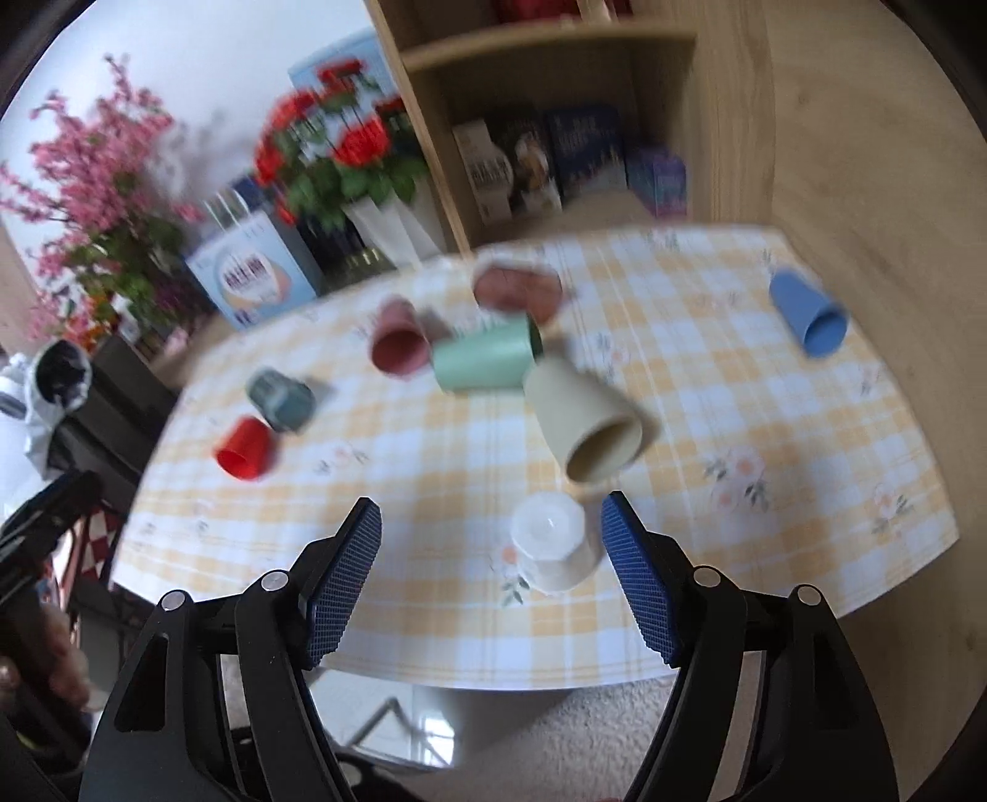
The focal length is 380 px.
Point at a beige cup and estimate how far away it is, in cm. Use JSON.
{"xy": [591, 427], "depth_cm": 26.4}
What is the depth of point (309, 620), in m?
0.066
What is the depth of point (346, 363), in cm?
51.5
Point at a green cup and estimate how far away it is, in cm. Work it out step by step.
Position in the image: (495, 358)
Opposite edges: (480, 332), (499, 388)
Size in pixels = √((499 − 480)² + (388 − 332)²) = 59 px
Physical size ≈ 5.8 cm
Depth = focal length × physical size ÷ size in pixels = 380 × 5.8 ÷ 59 = 37.4 cm
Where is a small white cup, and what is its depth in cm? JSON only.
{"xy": [560, 553], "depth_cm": 21.9}
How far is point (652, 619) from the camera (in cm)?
7.1
